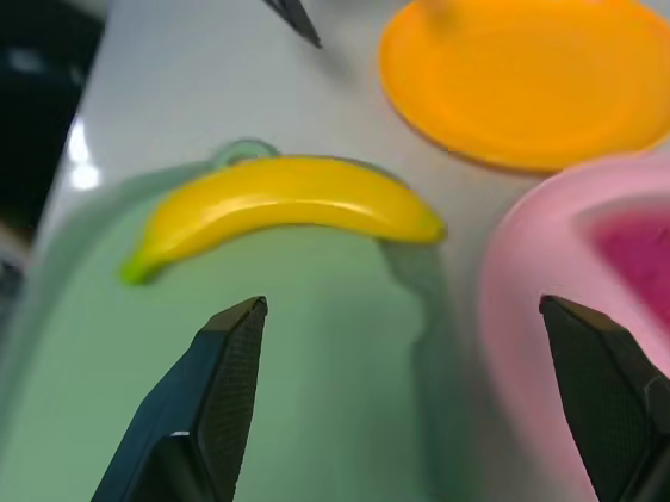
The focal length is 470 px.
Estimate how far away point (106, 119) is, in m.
0.315
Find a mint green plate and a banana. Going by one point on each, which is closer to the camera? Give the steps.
Mint green plate: at (363, 431), depth ~ 19.7 cm
Banana: at (280, 190), depth ~ 24.0 cm
Compare the depths: 19.7 < 24.0
Answer: mint green plate
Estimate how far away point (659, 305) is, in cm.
21.3
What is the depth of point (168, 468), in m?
0.077
